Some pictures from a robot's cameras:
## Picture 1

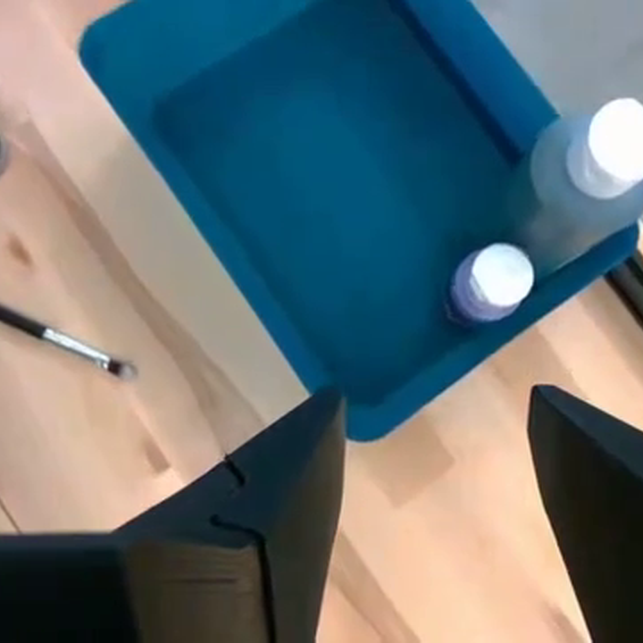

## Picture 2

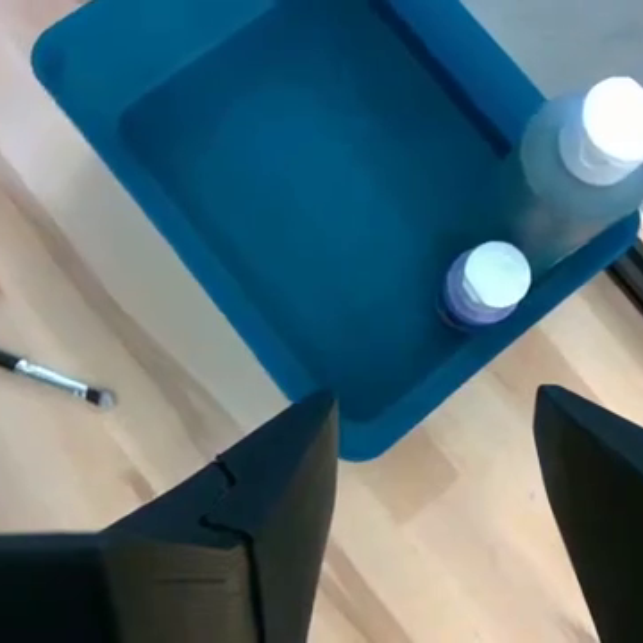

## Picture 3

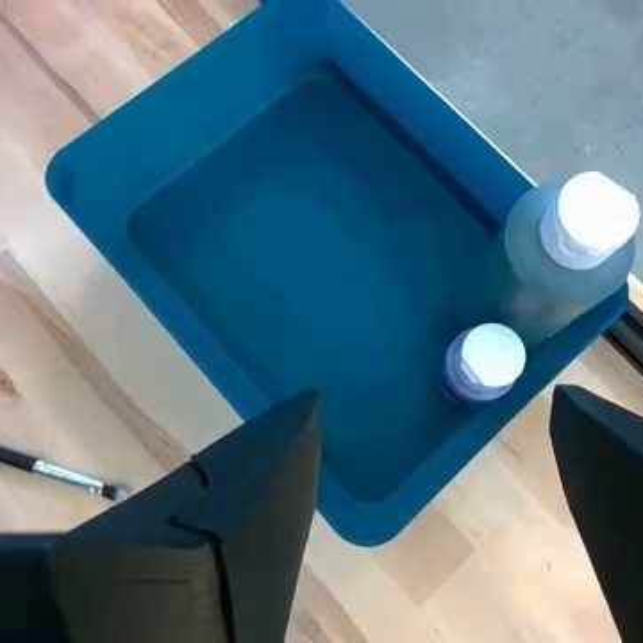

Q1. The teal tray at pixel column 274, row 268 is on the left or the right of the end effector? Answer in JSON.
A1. {"result": "left"}

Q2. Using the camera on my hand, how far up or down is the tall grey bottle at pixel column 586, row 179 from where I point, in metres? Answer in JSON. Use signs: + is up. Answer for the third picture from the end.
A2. {"up_m": 0.029}

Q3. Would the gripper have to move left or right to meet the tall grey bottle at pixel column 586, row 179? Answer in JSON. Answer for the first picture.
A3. {"result": "right"}

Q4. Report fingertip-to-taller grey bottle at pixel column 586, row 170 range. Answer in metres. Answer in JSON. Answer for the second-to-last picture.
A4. {"result_m": 0.114}

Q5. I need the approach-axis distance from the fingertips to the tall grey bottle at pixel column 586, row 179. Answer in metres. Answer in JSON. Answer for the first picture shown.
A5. {"result_m": 0.112}

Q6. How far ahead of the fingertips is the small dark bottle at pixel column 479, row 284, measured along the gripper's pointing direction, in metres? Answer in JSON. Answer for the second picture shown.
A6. {"result_m": 0.126}

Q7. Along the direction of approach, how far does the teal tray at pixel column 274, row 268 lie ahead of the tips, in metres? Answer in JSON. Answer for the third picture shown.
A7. {"result_m": 0.245}

